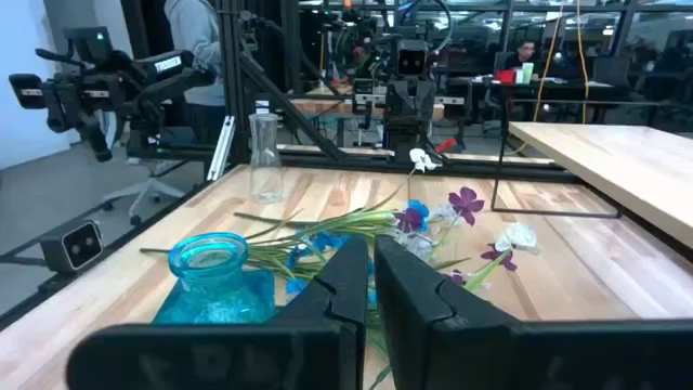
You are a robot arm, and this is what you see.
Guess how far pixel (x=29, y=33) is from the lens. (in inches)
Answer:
Roughly 114.9 inches
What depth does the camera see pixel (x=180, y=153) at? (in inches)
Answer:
Roughly 31.9 inches
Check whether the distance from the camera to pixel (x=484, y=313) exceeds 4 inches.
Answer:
No
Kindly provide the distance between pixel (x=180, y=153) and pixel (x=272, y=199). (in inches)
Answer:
Roughly 13.7 inches
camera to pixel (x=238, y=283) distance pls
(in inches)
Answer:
Roughly 8.3 inches
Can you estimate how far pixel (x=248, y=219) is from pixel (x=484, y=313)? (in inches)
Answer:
Roughly 19.8 inches
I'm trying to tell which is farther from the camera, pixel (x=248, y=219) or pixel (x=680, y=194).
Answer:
Pixel (x=248, y=219)
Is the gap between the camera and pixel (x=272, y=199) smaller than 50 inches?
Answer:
Yes
